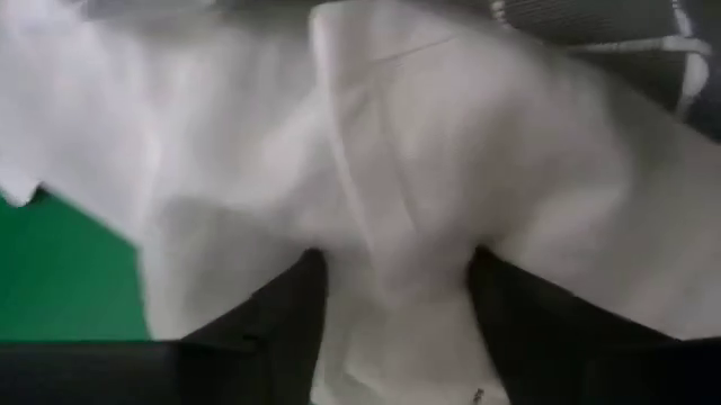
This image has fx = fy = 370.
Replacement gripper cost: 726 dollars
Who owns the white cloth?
Can't tell from the photo.
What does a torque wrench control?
How tightly a fastener is turned.
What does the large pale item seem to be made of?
It seems to be made of soft fabric.
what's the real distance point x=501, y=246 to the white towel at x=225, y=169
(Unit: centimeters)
8.2cm
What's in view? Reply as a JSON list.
["white cloth", "dark grey fabric with white lines", "green surface", "black gripper fingers"]
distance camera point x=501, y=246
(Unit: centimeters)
10.8cm
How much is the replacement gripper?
The replacement gripper costs 726 dollars.
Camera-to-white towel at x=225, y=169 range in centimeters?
9.8cm
